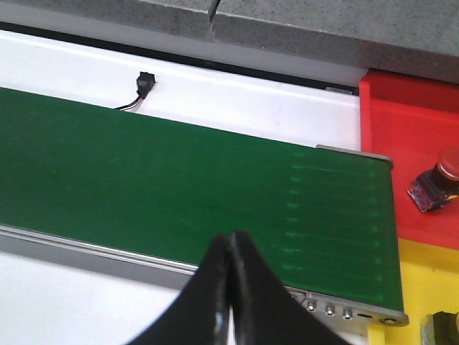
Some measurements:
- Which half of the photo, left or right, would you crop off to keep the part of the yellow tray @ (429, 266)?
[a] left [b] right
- [a]
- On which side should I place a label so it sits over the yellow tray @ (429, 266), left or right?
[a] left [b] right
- [b]
